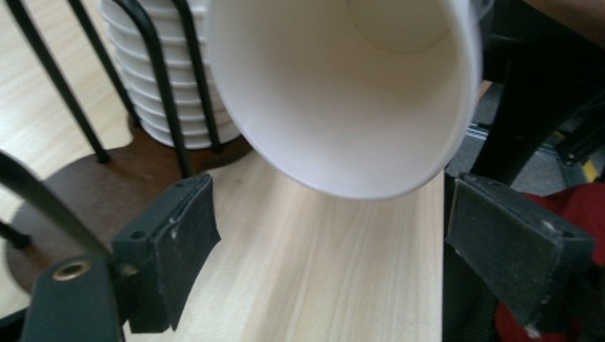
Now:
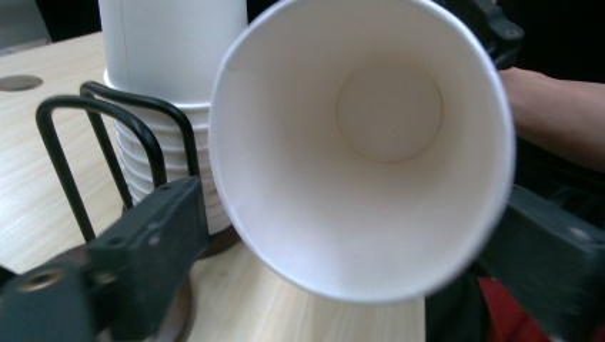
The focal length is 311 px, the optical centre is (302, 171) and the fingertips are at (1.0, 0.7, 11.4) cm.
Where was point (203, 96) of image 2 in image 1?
out of view
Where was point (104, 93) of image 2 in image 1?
out of view
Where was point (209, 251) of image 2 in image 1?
[222, 161]
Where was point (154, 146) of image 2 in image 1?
[153, 37]
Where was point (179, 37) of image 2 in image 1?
out of view
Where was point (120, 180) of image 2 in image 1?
[118, 85]
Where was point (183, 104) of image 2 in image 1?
out of view
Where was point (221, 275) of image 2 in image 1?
[236, 184]
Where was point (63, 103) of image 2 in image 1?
out of view
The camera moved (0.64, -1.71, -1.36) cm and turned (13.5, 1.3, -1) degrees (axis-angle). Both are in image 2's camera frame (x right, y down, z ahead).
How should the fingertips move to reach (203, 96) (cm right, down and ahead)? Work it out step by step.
Match in image 1: out of view, so can't triangulate
Estimated depth ≈ 16.9 cm
Right of the camera = (x − centre x) × depth ÷ focal length = (203 − 302) × 16.9 ÷ 311 = -5.4 cm
Down from the camera = (y − centre y) × depth ÷ focal length = (96 − 171) × 16.9 ÷ 311 = -4.1 cm
Offset = (right, down, depth) − fingertips = (-5.4, -4.1, 16.9) − (1.0, 0.7, 11.4) = (-6.4, -4.8, 5.5) cm
Between the fingers? no
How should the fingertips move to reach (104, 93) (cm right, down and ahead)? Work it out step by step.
Match in image 1: out of view, so can't triangulate
Estimated depth ≈ 16.1 cm
Right of the camera ≈ -10.4 cm
Down from the camera ≈ -4.1 cm
Offset = (right, down, depth) − fingertips = (-10.4, -4.1, 16.1) − (1.0, 0.7, 11.4) = (-11.4, -4.8, 4.7) cm
Between the fingers? no
